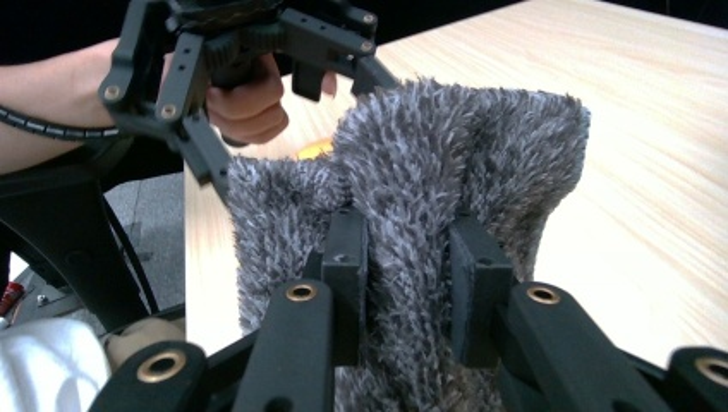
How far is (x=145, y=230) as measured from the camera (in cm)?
139.9

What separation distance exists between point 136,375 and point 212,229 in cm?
27.3

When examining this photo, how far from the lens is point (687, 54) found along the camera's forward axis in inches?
15.24

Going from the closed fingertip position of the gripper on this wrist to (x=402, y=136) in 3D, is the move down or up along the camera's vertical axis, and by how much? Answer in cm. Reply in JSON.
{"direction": "up", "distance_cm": 2.4}

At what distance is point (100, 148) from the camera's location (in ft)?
1.140

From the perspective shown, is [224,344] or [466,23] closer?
[224,344]

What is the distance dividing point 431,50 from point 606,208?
335mm

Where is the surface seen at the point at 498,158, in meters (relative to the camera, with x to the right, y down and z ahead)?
(0.034, -0.012, 0.092)

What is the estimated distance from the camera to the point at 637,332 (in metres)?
0.194

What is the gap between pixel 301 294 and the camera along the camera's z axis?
71mm

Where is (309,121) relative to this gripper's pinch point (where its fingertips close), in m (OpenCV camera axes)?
(-0.069, -0.105, 0.304)

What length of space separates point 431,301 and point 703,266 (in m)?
0.224

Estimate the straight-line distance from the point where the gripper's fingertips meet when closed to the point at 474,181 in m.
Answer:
0.031

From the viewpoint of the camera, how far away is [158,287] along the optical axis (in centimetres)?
118.2

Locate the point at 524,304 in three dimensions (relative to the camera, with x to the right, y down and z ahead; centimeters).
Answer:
(2.9, 1.8, 6.8)

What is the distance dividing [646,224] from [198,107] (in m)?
0.275

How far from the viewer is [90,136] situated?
11.31 inches

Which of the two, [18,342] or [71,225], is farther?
[71,225]

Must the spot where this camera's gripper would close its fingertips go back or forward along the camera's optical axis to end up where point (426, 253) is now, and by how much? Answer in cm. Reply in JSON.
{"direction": "back", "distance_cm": 2.8}

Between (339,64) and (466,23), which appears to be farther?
(466,23)

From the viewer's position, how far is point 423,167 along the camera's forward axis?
0.279 feet

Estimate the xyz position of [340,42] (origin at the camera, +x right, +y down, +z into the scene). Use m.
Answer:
(-0.011, -0.084, 0.189)

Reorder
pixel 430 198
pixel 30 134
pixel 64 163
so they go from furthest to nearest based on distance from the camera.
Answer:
pixel 64 163
pixel 30 134
pixel 430 198

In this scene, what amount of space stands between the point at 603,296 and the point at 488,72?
299 mm

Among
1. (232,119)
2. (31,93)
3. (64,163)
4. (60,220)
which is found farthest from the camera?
(60,220)

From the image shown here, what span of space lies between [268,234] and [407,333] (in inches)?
1.59

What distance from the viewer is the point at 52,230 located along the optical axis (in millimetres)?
403
